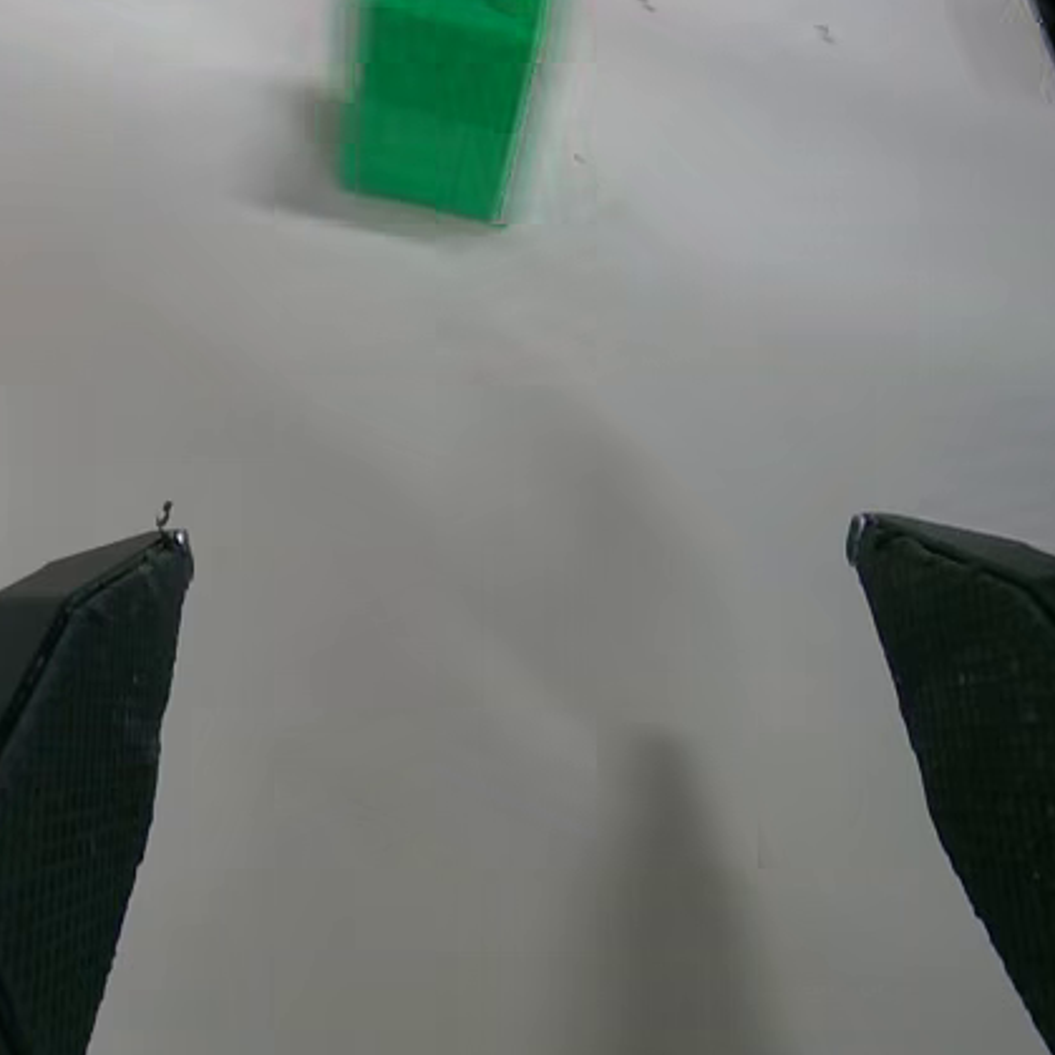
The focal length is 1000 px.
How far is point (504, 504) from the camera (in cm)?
15.3
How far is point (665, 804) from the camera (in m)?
0.128
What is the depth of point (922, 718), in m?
0.089
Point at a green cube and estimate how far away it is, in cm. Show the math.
Location: (451, 54)
Edge pixels: (351, 27), (538, 66)
Apparent size = sqrt((538 - 351)^2 + (66 - 27)^2) = 191 px
Physical size: about 3.3 cm
Depth = focal length * physical size / apparent size = 1000 * 3.3 / 191 = 17.3 cm
